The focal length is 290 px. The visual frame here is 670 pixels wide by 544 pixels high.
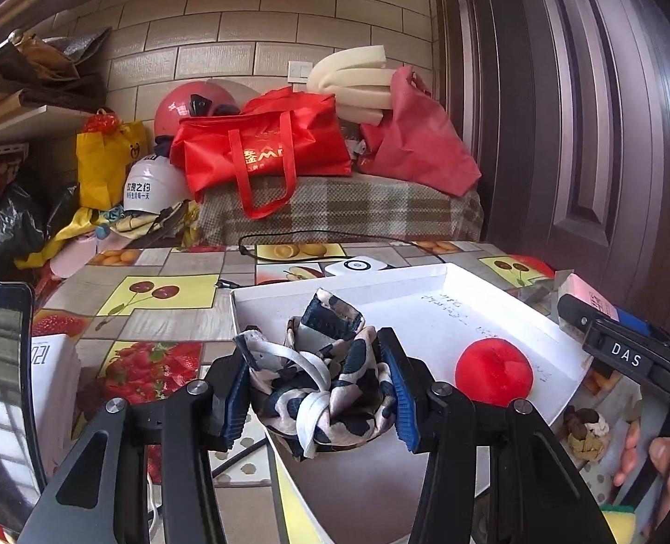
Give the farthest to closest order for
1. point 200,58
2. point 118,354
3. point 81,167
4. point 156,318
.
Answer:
point 200,58
point 81,167
point 156,318
point 118,354

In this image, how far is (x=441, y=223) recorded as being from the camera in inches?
26.31

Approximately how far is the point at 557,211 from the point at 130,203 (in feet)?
3.84

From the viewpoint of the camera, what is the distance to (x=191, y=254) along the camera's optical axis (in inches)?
17.70

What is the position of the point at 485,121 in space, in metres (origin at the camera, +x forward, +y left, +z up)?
(0.675, -0.451, 0.437)

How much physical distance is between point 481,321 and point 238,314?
28.1cm

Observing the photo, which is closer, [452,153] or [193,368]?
[193,368]

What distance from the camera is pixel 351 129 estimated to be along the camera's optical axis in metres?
0.75

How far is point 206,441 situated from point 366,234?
2.087ft

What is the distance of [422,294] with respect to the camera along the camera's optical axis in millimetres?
370

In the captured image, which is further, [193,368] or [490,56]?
[490,56]

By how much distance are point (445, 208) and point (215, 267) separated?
1.763 feet

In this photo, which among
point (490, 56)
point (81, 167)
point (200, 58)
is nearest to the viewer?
point (81, 167)

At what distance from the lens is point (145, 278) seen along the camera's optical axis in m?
0.36

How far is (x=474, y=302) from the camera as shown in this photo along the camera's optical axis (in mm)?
347

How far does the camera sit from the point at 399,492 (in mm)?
129

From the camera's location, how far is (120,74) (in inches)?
23.11

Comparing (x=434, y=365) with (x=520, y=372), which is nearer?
(x=520, y=372)

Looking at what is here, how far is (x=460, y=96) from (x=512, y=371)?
87.8cm

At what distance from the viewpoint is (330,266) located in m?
0.42

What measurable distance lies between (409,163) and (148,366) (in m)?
0.65

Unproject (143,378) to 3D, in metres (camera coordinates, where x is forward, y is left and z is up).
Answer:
(0.191, 0.161, -0.092)

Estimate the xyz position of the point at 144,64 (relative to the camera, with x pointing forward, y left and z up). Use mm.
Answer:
(604, 628, 697)
